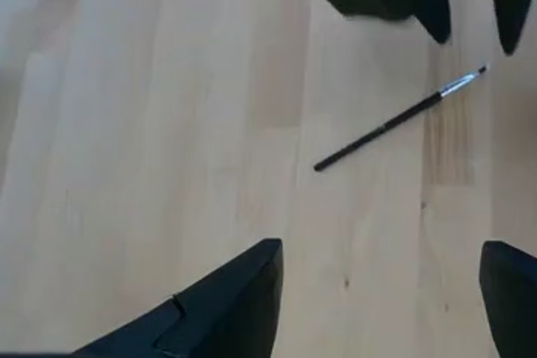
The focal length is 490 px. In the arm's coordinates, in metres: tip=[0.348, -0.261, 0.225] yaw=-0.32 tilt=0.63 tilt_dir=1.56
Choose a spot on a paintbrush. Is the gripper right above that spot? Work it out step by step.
Paintbrush: at (399, 121)
Spot straight below the gripper: (427, 287)
Error right in the image ≈ -0.014 m
Error up in the image ≈ 0.118 m
Image right, in the arm's axes = (cos(yaw), sin(yaw)) = (cos(-0.32), sin(-0.32)) = (0.949, -0.315)
Image up, in the arm's axes = (-sin(yaw), cos(yaw)) = (0.315, 0.949)
Move = error right * image right + error up * image up = -0.014 * (0.949, -0.315) + 0.118 * (0.315, 0.949) = (0.024, 0.116) m
New position = tip + move = (0.348, -0.261) + (0.024, 0.116) = (0.372, -0.145) m
Distance to move = sqrt(0.024^2 + 0.116^2) = 0.118 m
Lined up (within 0.02 m)? 0.118 >= 0.02, so no
